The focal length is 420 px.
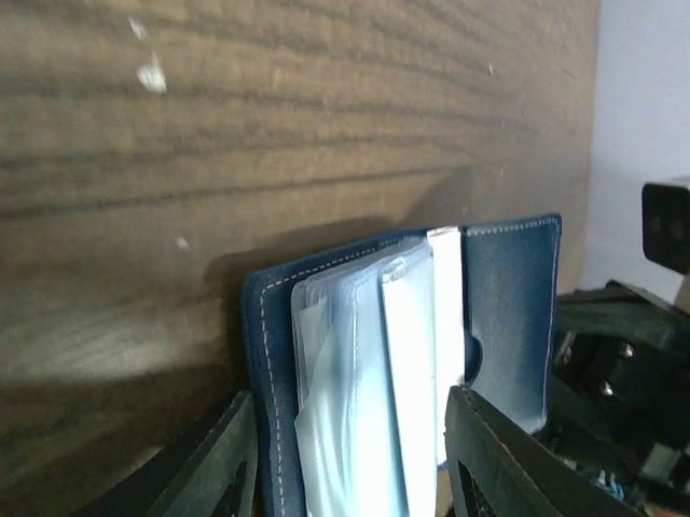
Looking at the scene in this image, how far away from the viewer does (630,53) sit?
0.562 meters

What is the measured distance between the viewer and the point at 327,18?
0.366ft

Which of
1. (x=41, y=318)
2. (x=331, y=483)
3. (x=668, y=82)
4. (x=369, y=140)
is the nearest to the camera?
(x=41, y=318)

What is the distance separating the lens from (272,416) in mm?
99

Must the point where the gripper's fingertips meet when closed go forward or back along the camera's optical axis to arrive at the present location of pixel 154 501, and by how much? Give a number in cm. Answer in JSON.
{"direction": "back", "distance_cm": 4.2}

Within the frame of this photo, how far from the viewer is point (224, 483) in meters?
0.073

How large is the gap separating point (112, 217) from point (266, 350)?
0.043 m

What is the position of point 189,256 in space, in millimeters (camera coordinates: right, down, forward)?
(-32, -1, 84)

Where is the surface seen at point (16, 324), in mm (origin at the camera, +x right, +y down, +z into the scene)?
(-49, 9, 61)

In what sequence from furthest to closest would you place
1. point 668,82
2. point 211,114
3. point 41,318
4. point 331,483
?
point 668,82, point 331,483, point 211,114, point 41,318

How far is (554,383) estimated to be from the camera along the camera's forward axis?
20.7 centimetres

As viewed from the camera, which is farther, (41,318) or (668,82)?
(668,82)

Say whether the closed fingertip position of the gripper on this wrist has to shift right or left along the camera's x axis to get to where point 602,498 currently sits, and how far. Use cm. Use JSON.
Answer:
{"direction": "right", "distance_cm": 3.1}

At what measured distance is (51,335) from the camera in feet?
0.213

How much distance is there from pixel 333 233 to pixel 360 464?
0.064 meters

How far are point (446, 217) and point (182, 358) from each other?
0.442ft

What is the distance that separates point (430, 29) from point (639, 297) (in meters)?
0.165

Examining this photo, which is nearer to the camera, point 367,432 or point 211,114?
point 211,114

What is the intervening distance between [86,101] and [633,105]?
27.24 inches

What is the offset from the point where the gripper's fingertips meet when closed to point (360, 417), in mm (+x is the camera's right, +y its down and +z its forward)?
(2, 6, 15)

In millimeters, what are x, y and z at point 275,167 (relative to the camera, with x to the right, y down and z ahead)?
(-18, -23, 101)

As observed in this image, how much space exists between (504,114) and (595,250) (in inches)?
19.34

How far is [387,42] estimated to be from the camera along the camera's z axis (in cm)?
13.7

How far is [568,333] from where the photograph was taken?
0.709 ft

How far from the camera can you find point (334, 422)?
0.343ft

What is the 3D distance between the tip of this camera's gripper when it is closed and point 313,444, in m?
0.016

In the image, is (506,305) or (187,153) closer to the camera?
(187,153)
